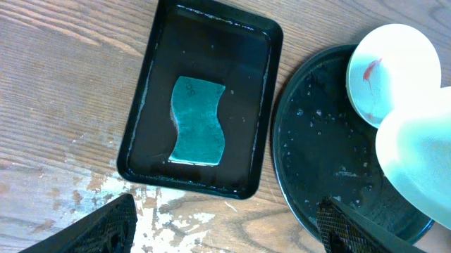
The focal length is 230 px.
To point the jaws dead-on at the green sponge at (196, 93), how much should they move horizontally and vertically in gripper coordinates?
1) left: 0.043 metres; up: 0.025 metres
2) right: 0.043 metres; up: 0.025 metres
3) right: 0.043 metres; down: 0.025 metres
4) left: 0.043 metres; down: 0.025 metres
4
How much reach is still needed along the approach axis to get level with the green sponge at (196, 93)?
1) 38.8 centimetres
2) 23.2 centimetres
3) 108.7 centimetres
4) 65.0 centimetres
2
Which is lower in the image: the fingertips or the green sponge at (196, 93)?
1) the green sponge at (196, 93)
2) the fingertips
2
